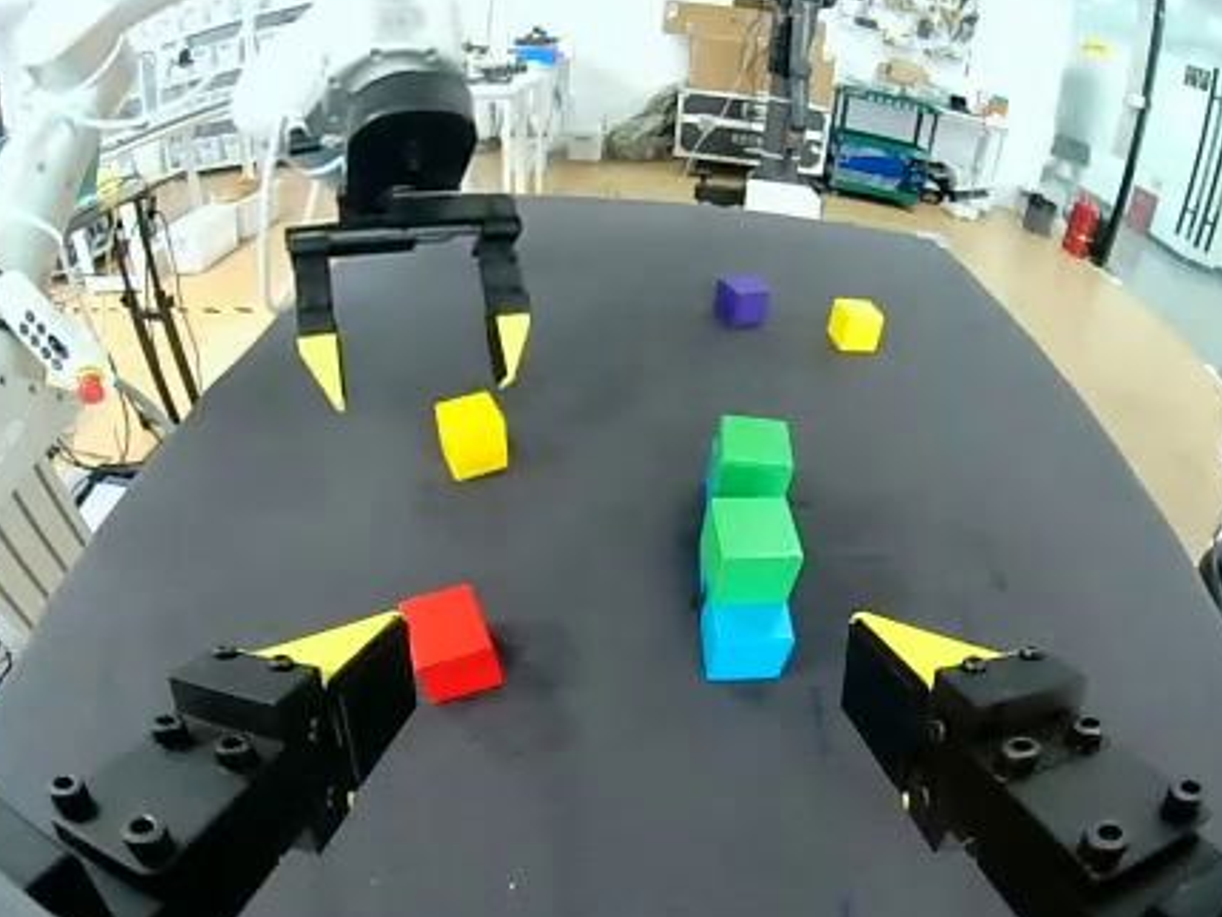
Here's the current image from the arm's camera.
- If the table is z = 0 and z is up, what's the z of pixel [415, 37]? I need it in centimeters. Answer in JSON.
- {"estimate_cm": 21.2}
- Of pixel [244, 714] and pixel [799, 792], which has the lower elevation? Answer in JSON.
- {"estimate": "pixel [799, 792]"}
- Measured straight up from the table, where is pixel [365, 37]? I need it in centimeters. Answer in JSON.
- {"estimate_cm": 21.6}
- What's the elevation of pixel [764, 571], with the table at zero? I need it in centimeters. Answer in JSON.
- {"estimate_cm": 5.0}
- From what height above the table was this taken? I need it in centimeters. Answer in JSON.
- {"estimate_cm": 21.3}
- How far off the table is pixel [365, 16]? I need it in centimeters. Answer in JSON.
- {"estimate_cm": 23.0}
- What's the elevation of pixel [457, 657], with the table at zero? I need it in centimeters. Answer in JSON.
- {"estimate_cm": 2.9}
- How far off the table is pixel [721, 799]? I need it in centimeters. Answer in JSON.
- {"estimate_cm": 0.0}
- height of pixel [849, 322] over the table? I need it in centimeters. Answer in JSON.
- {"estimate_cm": 2.3}
